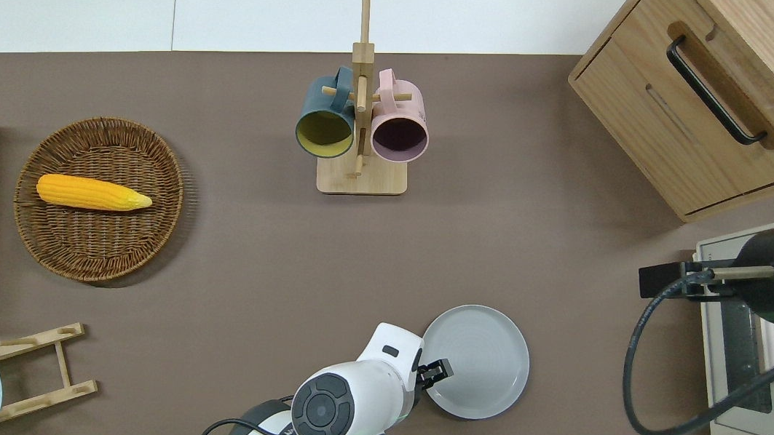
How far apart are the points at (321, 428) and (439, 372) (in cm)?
26.1
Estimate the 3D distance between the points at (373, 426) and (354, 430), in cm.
3.7
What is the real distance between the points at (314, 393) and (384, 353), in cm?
14.8
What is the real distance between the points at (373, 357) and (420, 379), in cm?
10.3
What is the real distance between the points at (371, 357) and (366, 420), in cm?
13.2
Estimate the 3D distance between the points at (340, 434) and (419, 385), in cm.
22.2
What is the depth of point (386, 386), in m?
0.57
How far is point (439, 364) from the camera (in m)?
0.72
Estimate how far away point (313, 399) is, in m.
0.51
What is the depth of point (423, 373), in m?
0.72
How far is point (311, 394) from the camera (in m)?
0.51
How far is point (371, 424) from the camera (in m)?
0.53
